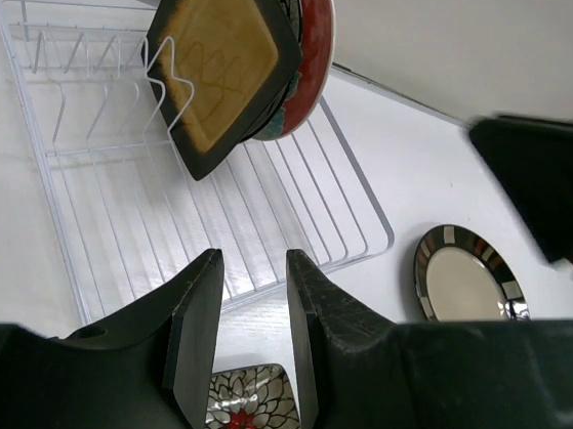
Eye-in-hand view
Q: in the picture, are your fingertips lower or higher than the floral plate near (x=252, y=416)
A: higher
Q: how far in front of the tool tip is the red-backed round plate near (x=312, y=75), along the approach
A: 24.8 centimeters
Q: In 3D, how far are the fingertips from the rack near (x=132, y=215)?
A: 29.9 centimeters
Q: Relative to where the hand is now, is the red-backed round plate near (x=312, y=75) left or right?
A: right
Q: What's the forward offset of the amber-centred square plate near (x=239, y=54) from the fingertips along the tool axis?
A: 26.1 centimeters
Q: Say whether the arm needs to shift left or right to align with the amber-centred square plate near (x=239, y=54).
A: left
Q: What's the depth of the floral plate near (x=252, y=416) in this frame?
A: 37.5 centimeters
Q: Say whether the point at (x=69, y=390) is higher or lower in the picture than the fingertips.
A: lower
